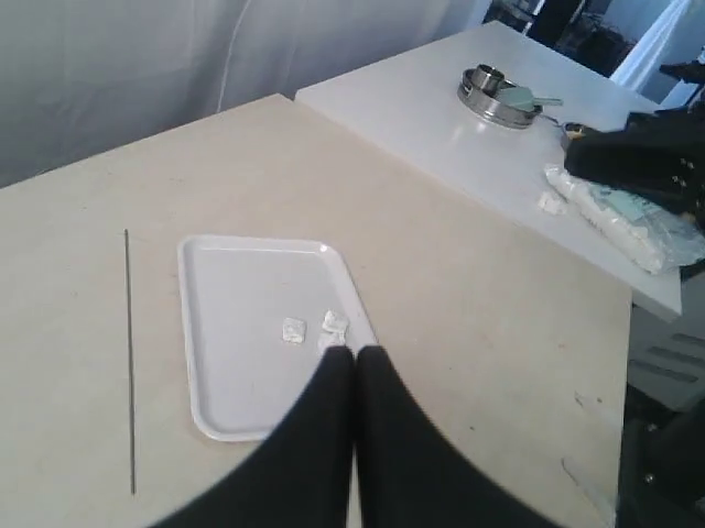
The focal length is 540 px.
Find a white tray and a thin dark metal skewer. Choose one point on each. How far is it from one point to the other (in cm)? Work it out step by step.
White tray: pixel (243, 285), depth: about 60.2 cm
Thin dark metal skewer: pixel (128, 283), depth: about 55.8 cm
Difference across the image: about 10.9 cm
Depth difference = 60.2 - 55.8 = 4.4 cm
Straight-line distance = sqrt(difference across the image^2 + depth difference^2) = sqrt(10.9^2 + 4.4^2) = 11.8 cm
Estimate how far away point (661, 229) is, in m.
0.945
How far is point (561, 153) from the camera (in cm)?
122.9
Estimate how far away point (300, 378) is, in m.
0.525
